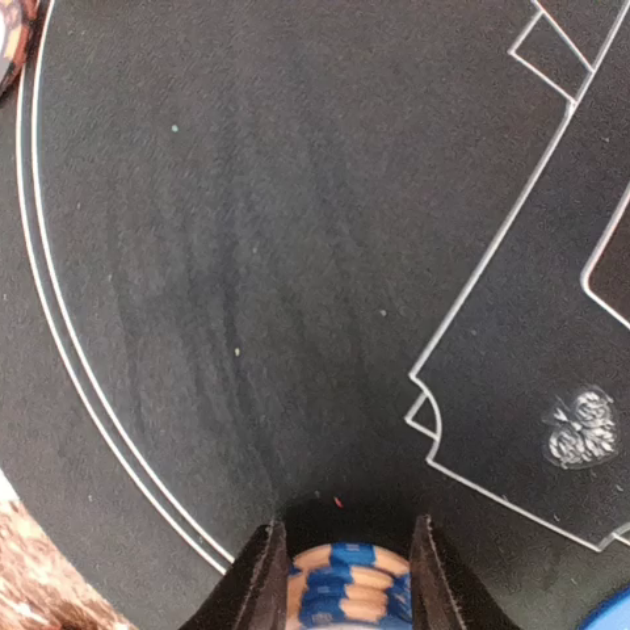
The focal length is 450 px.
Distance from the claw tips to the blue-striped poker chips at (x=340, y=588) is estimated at 0.011 meters.
